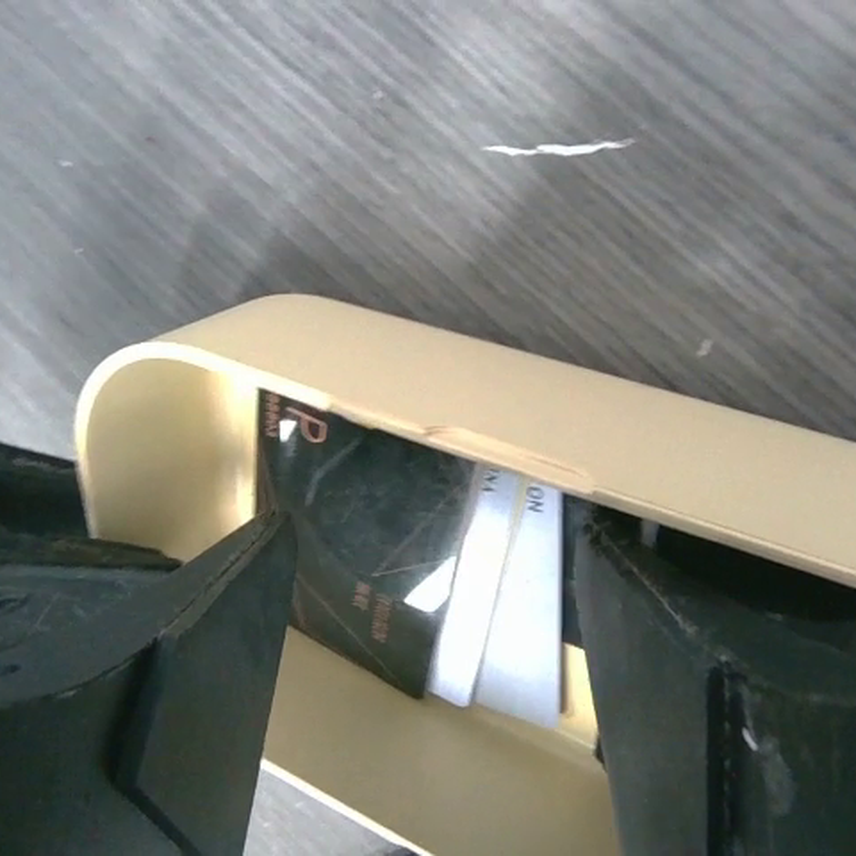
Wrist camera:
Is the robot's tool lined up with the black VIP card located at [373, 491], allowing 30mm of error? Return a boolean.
True

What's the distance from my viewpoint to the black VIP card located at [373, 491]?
163mm.

